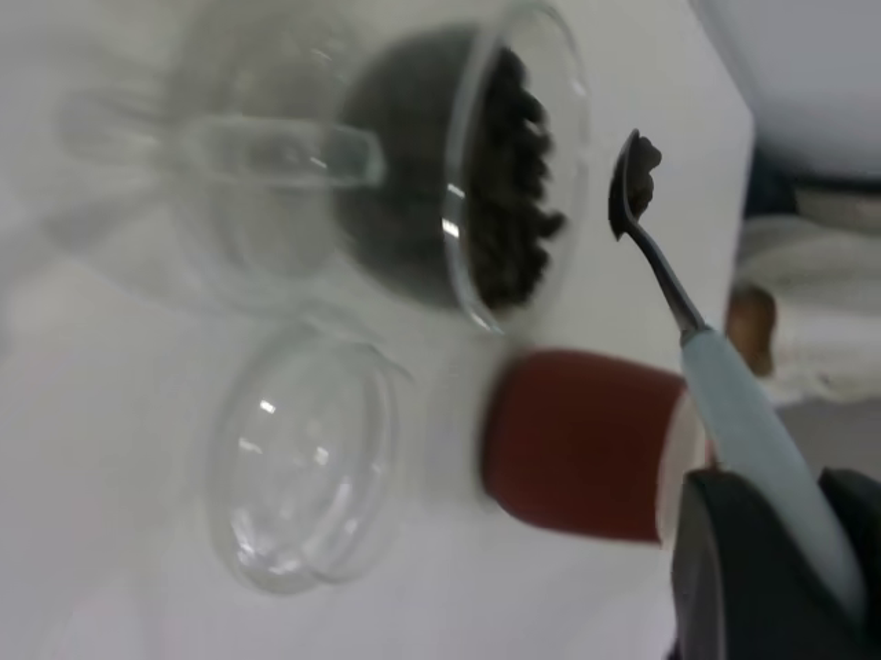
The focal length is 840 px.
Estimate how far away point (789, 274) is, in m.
0.960
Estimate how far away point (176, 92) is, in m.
0.217
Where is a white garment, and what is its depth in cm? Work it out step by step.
Location: (821, 271)
Edges: (808, 222), (808, 398)
Size in pixels = 398 - 222 = 176 px
Actual size ≈ 20.7 cm
Distance = focal length · actual size / size in pixels = 840 · 20.7 / 176 = 98.8 cm
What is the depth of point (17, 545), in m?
0.197
